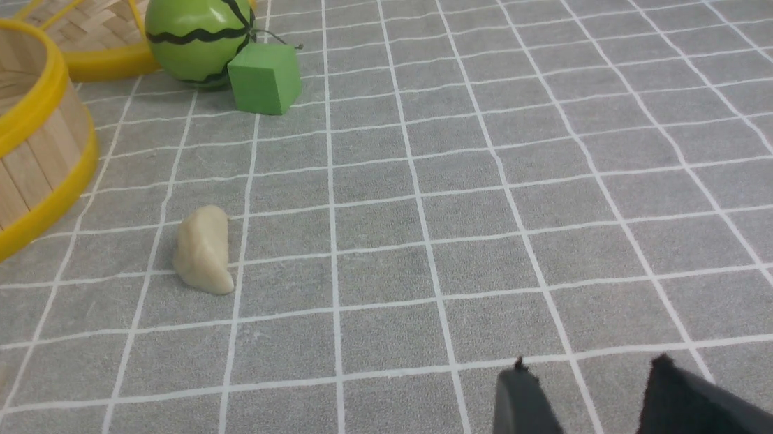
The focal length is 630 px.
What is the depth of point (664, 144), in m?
0.341
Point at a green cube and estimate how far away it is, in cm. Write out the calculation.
Pixel: (262, 68)
Edge pixels: (229, 78), (300, 78)
Span in the image = 300 − 229 = 71 px
Real span ≈ 4.9 cm
Distance = focal length × real span ÷ span in the image = 630 × 4.9 ÷ 71 = 43.5 cm
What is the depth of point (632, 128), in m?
0.356
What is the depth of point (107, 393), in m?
0.278
